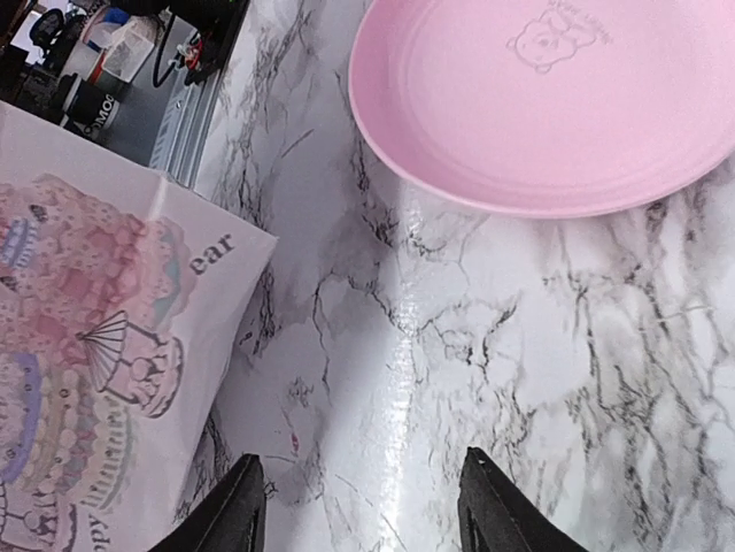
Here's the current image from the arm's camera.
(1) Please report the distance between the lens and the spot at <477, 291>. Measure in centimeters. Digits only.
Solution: 15.3
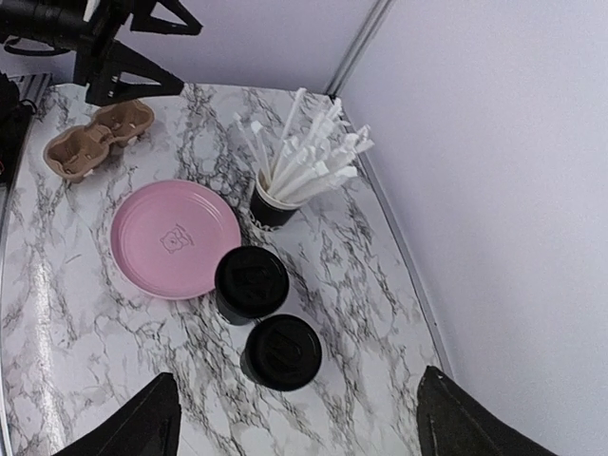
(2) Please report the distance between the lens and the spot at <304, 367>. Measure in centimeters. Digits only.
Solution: 33.4
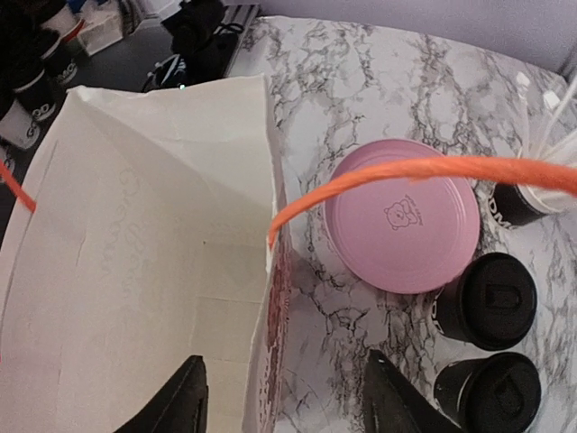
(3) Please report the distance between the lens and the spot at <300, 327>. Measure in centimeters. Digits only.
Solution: 33.4
